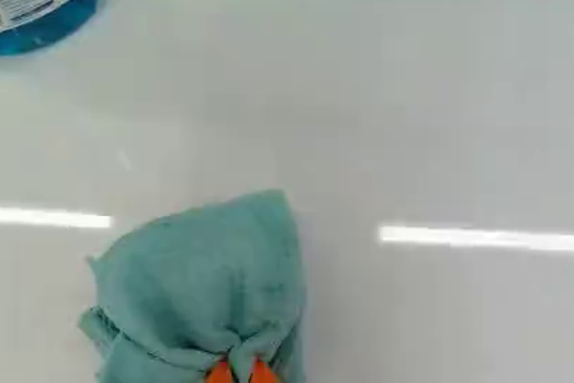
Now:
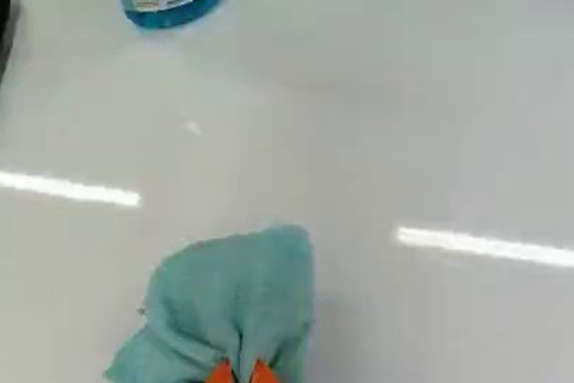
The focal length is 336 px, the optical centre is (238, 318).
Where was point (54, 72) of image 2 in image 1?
out of view
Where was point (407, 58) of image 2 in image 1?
[356, 61]
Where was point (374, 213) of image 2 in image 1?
[327, 288]
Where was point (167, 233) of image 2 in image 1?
[36, 343]
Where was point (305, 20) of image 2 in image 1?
[212, 22]
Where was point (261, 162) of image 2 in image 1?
hidden
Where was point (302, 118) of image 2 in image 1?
[217, 159]
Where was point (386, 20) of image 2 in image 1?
[322, 12]
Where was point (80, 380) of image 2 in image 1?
out of view
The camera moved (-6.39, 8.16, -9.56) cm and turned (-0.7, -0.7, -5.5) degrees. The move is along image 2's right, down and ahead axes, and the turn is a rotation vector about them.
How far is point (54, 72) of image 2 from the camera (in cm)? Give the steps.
Match in image 1: out of view, so can't triangulate
Depth ≈ 34.4 cm
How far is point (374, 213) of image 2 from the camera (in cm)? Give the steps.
Match in image 1: (327, 288)
Lens distortion: small
With the camera's turn undone = (327, 288) rotated by (0.7, 0.7, 5.5) degrees = (334, 293)
Disparity in y = 293 - 213 = 80 px
Pixels from centre = 293 - 318 = -25 px
Depth = (focal length × move down - pixels from centre × move ahead) / disparity = (336 × 8.16 - (-25) × (-9.56)) / 80 = (2741.76 - 239) / 80 = 2502.76 / 80 = 31.3 cm
